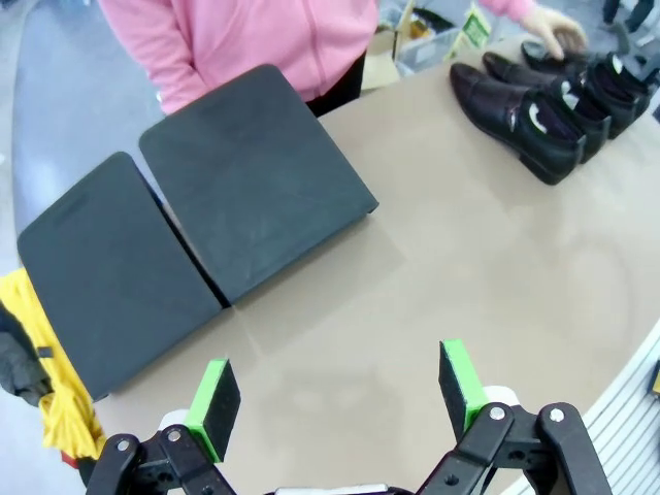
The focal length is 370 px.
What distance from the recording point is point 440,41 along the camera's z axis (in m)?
1.69

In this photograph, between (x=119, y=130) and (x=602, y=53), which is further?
(x=119, y=130)

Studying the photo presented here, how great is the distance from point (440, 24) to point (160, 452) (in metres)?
2.35

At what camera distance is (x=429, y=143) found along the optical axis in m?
0.55

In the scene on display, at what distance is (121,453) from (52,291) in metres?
0.43

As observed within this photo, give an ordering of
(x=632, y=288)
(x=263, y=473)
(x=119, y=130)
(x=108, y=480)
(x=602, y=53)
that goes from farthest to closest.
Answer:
(x=119, y=130) → (x=602, y=53) → (x=632, y=288) → (x=263, y=473) → (x=108, y=480)

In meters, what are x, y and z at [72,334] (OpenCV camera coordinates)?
(-0.321, 0.101, 0.380)

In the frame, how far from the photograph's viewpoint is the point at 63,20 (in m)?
2.45

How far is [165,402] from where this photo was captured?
0.43 meters

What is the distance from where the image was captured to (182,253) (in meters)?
0.42

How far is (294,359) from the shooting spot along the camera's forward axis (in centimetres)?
44.9

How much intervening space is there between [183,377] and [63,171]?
1.96m

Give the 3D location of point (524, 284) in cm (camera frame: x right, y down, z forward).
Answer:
(26.7, 4.2, 46.9)

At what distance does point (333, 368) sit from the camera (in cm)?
44.4

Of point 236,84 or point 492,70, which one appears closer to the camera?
point 236,84

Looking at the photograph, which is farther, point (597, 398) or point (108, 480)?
point (597, 398)

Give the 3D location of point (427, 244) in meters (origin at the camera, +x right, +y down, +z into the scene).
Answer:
(0.131, -0.012, 0.496)

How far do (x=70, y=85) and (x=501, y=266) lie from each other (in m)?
2.87

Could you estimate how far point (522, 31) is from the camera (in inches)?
76.23

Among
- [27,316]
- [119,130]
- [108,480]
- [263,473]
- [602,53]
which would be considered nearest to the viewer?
[108,480]

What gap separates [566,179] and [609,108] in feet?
0.58

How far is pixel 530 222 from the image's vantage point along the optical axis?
50.1 centimetres

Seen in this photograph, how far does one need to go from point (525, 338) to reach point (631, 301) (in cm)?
21.6
